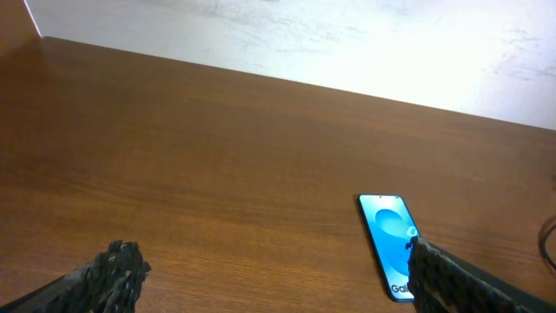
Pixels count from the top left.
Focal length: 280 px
the phone at (391,227) side-to-side offset from the gripper axis: right by 0.162 metres
the phone at (391,227) offset from fingertips along pointing direction: 0.248 metres
